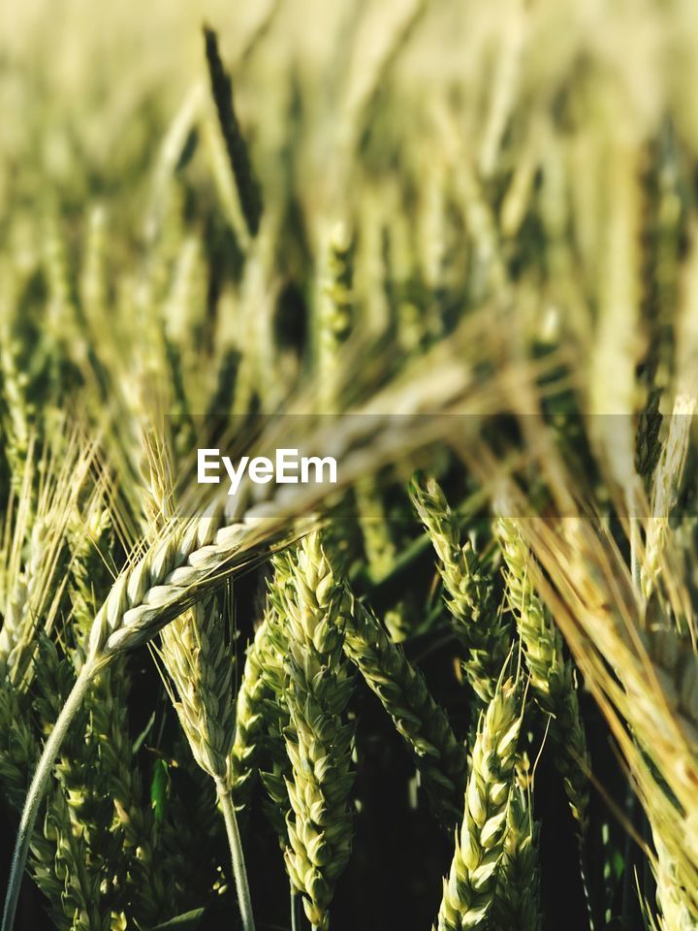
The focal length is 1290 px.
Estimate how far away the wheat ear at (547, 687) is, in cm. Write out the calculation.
Opposite edges: (499, 517), (586, 828)
Actual size ~ 8.1 cm
Size in pixels = sqrt((586 - 499)**2 + (828 - 517)**2) = 323 px
Distance from the camera = focal length * actual size / size in pixels = 1290 * 8.1 / 323 = 32.3 cm
